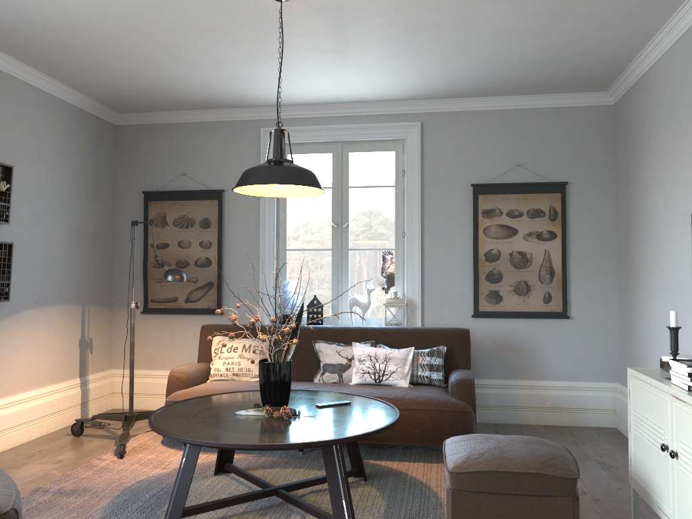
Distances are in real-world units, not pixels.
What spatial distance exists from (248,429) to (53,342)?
2696 mm

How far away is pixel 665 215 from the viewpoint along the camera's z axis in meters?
3.87

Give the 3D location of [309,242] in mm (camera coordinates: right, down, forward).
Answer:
(-331, -120, 5387)

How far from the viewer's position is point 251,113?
17.8ft

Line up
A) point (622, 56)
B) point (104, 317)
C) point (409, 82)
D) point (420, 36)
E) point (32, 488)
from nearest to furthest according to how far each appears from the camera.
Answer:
point (32, 488) < point (420, 36) < point (622, 56) < point (409, 82) < point (104, 317)

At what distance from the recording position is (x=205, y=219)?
5.46 metres

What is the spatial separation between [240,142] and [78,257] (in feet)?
5.67

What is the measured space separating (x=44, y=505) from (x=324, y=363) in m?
1.99

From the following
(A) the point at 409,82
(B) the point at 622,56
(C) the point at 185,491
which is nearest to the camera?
(C) the point at 185,491

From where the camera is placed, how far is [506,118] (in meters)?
5.12

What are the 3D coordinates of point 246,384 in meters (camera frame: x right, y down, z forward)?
(-0.71, 0.92, 4.28)

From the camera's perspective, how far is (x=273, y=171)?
9.93 feet

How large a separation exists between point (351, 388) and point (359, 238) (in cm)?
160

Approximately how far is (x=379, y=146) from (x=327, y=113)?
0.55m

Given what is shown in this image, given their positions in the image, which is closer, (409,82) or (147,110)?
(409,82)

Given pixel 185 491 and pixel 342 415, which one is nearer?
pixel 185 491

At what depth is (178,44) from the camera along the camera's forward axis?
13.0 feet

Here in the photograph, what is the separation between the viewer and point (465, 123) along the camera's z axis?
5.17 metres

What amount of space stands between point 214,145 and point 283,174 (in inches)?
107

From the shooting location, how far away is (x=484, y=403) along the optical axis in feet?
16.4

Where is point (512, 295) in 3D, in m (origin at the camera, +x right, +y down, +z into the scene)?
(1.39, 0.34, 5.02)

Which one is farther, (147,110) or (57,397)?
(147,110)

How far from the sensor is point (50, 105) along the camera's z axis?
4724 mm
